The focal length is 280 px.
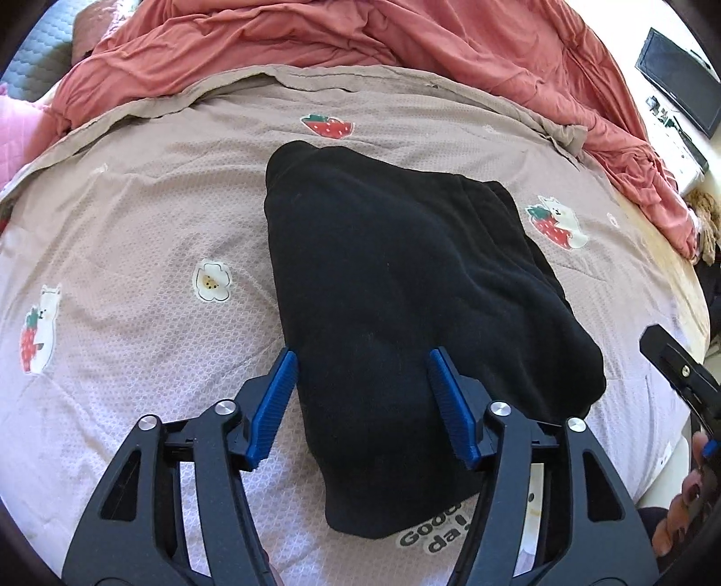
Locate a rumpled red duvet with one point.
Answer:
(405, 40)

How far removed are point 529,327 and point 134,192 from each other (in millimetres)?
341

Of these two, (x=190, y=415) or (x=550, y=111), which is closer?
(x=190, y=415)

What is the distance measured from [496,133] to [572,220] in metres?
0.19

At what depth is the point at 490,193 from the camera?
19.2cm

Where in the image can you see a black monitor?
(680, 81)

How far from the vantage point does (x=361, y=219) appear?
0.15 metres

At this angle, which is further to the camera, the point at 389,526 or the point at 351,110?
the point at 351,110

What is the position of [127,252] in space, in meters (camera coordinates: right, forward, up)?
(-0.197, 0.173, 0.030)

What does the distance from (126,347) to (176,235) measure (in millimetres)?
98

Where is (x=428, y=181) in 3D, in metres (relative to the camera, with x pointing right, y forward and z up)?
(0.049, 0.185, 0.076)

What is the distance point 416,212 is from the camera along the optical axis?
155 millimetres

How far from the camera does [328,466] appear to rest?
0.10 metres

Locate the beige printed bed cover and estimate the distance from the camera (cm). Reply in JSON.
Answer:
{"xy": [134, 235], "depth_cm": 18.1}

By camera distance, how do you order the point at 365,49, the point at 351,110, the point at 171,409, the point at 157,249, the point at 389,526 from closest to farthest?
the point at 389,526 < the point at 171,409 < the point at 157,249 < the point at 351,110 < the point at 365,49

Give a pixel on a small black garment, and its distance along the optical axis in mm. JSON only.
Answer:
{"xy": [405, 288], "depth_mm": 133}

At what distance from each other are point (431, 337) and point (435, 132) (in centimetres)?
30.4

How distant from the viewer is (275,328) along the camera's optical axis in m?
0.17

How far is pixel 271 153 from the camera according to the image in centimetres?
24.3

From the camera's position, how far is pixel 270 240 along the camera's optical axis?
157 millimetres

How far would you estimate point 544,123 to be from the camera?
15.41 inches
